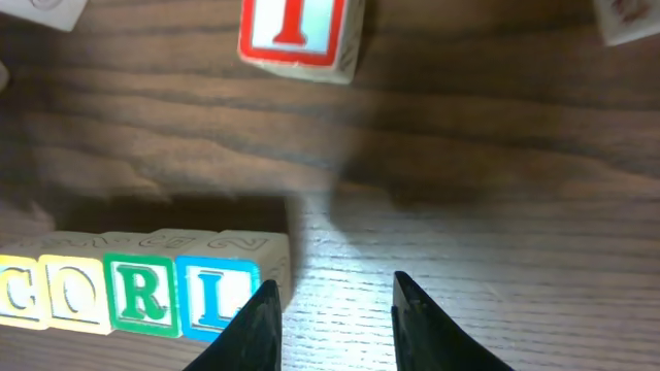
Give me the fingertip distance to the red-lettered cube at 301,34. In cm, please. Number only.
7.6
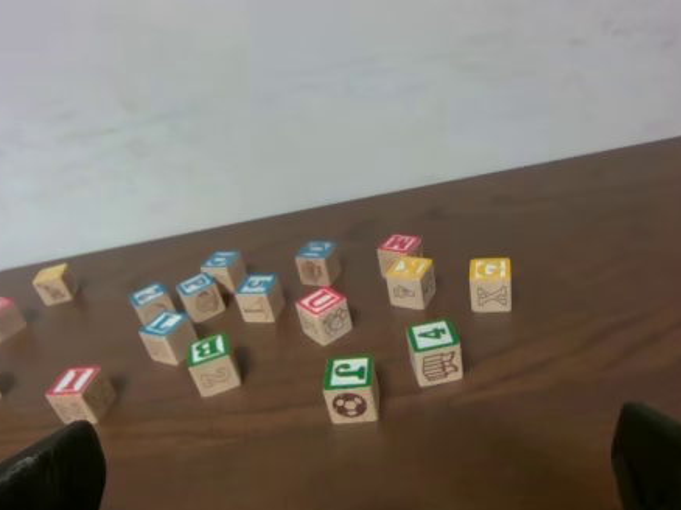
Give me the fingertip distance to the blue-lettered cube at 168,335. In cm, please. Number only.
32.8
